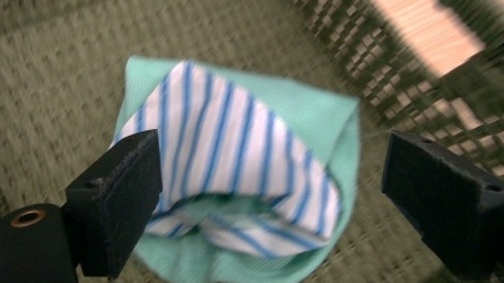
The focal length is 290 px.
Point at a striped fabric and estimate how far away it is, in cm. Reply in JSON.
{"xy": [234, 155], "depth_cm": 15.8}
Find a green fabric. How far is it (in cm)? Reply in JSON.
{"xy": [190, 262], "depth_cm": 16.8}
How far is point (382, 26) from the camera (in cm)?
16.9
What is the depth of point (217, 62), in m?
0.225
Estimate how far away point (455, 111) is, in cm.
15.3
